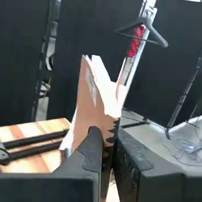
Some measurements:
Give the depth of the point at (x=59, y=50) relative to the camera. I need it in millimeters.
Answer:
Roughly 1387 mm
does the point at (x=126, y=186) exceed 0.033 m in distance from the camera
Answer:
Yes
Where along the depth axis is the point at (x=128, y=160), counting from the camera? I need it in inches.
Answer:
Roughly 2.7 in
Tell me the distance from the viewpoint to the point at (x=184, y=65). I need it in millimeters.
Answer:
Roughly 2517 mm
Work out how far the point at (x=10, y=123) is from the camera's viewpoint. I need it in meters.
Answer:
Roughly 1.398 m
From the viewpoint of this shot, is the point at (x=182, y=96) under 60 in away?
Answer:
No
